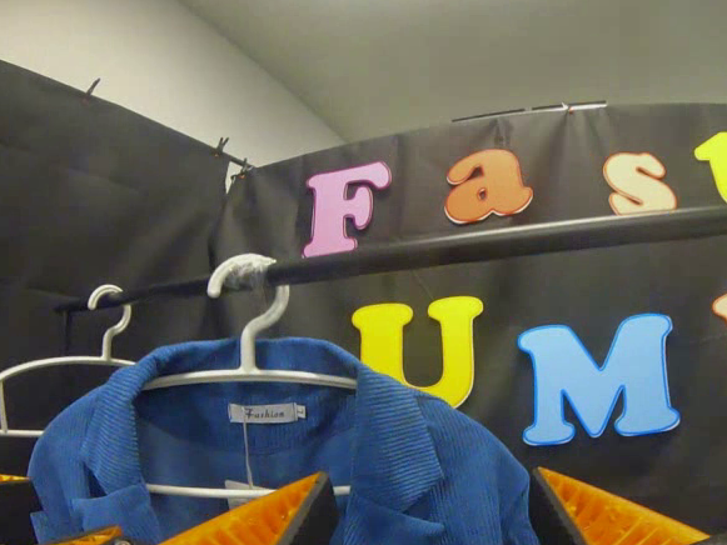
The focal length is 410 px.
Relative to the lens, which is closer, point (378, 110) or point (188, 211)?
point (188, 211)

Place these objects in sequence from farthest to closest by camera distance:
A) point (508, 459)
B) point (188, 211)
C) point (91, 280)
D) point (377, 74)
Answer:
point (377, 74) → point (188, 211) → point (91, 280) → point (508, 459)

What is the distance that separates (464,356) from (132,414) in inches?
28.80

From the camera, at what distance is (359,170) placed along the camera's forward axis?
110.6 centimetres

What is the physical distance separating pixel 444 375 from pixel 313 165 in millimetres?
803

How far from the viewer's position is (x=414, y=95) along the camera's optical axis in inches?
94.59

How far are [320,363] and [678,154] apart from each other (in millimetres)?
1021

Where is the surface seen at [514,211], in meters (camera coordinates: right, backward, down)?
(0.348, -0.875, -0.165)

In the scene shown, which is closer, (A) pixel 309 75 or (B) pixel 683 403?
(B) pixel 683 403

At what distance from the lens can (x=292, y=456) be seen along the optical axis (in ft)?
0.83

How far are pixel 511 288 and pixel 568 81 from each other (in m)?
2.11

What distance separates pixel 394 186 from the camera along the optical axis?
3.419ft

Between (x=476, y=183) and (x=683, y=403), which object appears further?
(x=476, y=183)

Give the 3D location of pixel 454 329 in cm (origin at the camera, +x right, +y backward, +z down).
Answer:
(19.9, -85.2, 14.2)

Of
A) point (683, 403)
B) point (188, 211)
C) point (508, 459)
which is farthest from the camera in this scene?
point (188, 211)

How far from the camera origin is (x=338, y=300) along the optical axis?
994mm

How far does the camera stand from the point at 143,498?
0.17 m

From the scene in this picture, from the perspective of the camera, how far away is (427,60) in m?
2.08

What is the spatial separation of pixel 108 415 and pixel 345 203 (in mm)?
950

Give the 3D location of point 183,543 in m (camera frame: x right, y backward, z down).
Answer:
(-0.059, -0.083, 0.088)

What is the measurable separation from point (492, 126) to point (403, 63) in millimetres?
1504

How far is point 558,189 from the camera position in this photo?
33.44 inches

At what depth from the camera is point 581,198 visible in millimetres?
817
